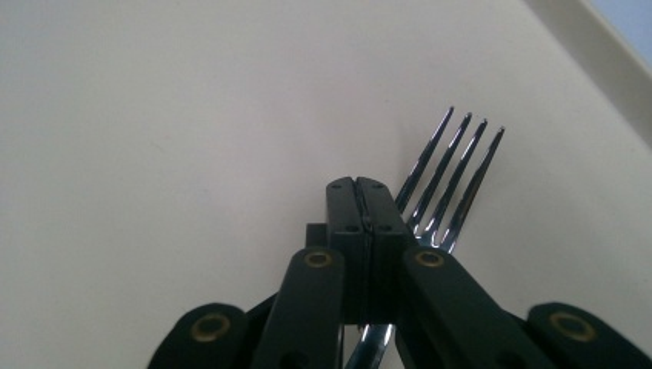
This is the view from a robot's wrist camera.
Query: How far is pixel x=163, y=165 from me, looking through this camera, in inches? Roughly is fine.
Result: It's 5 inches away.
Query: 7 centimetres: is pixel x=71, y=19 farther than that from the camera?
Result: Yes
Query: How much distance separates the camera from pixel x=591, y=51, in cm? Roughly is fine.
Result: Maybe 12 centimetres.
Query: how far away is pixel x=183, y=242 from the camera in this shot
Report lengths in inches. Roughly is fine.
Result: Looks like 5 inches.
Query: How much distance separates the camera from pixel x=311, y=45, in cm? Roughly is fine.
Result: It's about 14 centimetres away.
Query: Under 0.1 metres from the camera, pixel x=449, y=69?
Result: No
